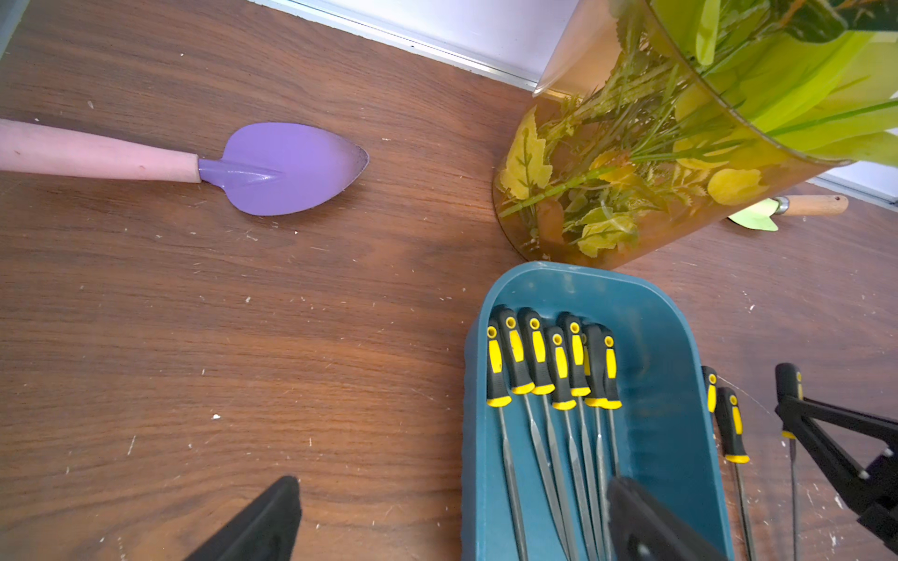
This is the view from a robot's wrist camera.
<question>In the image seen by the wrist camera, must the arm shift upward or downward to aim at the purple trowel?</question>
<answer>Up</answer>
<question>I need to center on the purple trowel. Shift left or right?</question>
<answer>Left</answer>
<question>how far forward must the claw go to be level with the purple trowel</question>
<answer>0.197 meters</answer>
